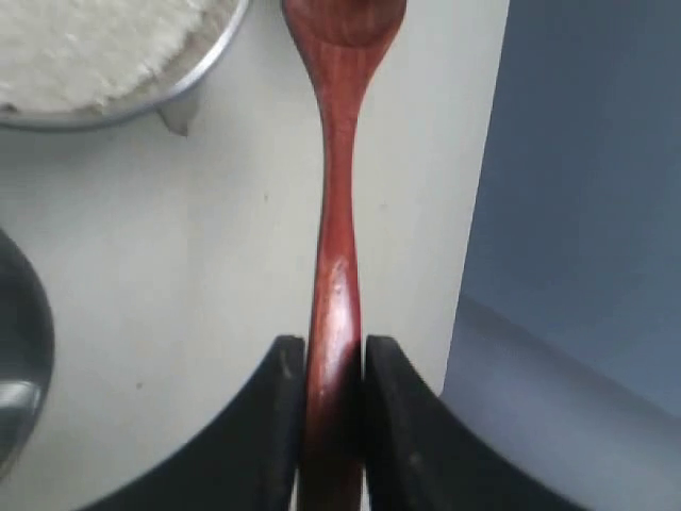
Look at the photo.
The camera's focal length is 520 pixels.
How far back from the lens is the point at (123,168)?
24 cm

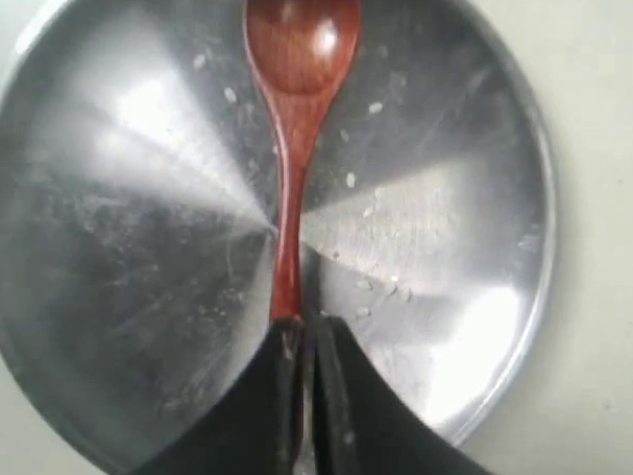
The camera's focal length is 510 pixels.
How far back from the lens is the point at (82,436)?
19 cm

